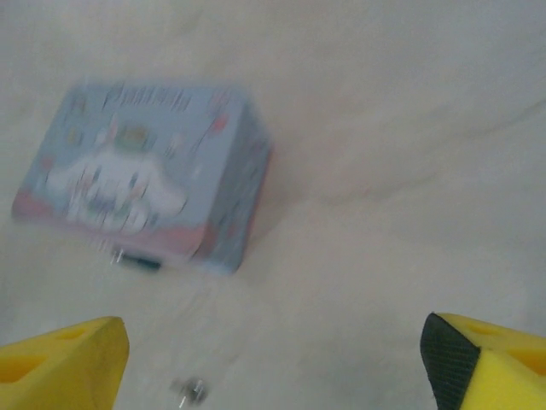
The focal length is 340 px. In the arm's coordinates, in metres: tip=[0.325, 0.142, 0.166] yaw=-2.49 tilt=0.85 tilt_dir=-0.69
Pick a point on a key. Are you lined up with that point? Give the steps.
Key: pixel (192, 391)
Where the gripper would land if lowered straight down: (331, 333)
Offset right in the picture ≈ -0.106 m
Offset up in the picture ≈ -0.040 m
Picture right, in the arm's axes = (cos(yaw), sin(yaw)) = (cos(-2.49), sin(-2.49)) = (-0.795, -0.606)
Picture up, in the arm's axes = (-sin(yaw), cos(yaw)) = (0.606, -0.795)
Move = offset right × picture right + offset up × picture up = -0.106 × (-0.795, -0.606) + (-0.040) × (0.606, -0.795) = (0.060, 0.096) m
Target = tip + move = (0.325, 0.142) + (0.060, 0.096) = (0.385, 0.238) m
Length of the move = √(0.060² + 0.096²) = 0.113 m
Lined up (within 0.02 m)? 0.113 ≥ 0.02, so no
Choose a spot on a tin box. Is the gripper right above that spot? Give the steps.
Tin box: pixel (145, 180)
Where the gripper would land if lowered straight down: (331, 333)
Offset right in the picture ≈ -0.113 m
Offset up in the picture ≈ 0.100 m
Picture right, in the arm's axes = (cos(yaw), sin(yaw)) = (cos(-2.49), sin(-2.49)) = (-0.795, -0.606)
Picture up, in the arm's axes = (-sin(yaw), cos(yaw)) = (0.606, -0.795)
Move = offset right × picture right + offset up × picture up = -0.113 × (-0.795, -0.606) + 0.100 × (0.606, -0.795) = (0.150, -0.011) m
Target = tip + move = (0.325, 0.142) + (0.150, -0.011) = (0.475, 0.131) m
Length of the move = √(0.150² + (-0.011)²) = 0.150 m
Lined up (within 0.02 m)? 0.150 ≥ 0.02, so no
